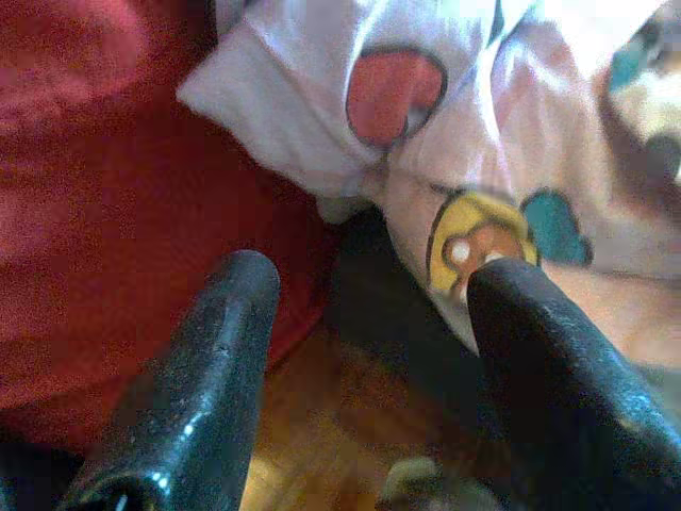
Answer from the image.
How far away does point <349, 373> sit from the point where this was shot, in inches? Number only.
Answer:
22.8
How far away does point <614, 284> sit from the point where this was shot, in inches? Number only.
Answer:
8.5
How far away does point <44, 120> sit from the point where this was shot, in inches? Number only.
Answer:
7.4
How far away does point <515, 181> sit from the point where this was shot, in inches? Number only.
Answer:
9.2
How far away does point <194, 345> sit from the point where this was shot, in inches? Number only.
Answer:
2.5
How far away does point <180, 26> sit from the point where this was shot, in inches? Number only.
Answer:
8.2
